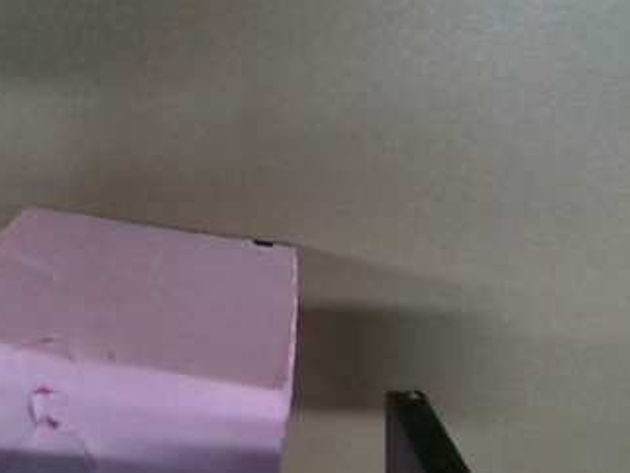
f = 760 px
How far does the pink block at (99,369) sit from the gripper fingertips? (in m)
About 0.051 meters.

